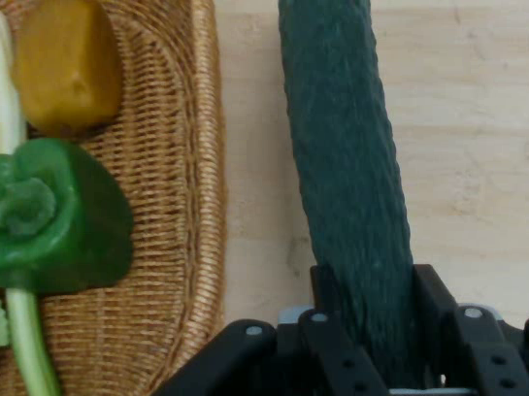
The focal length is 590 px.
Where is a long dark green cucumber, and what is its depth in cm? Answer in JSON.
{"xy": [346, 165], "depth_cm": 19.4}
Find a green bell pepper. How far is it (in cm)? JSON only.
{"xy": [46, 218], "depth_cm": 27.0}
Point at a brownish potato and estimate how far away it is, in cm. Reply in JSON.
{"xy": [65, 63], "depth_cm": 33.1}
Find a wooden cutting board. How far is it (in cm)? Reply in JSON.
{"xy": [491, 146], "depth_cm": 30.3}
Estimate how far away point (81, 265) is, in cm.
29.0
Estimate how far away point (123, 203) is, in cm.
33.4
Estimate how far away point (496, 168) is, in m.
0.299
